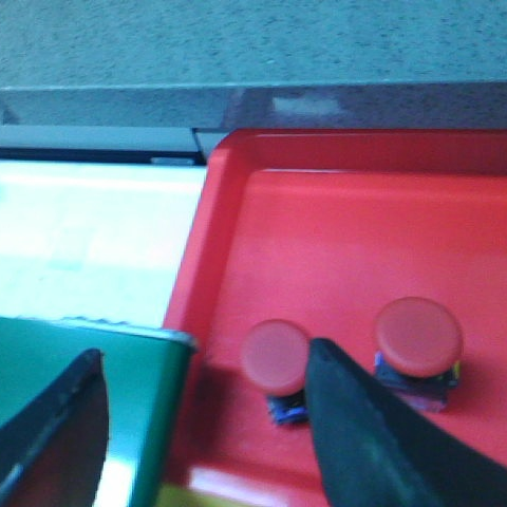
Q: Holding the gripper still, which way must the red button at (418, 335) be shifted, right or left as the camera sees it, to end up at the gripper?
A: left
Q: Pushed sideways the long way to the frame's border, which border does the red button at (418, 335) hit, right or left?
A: left
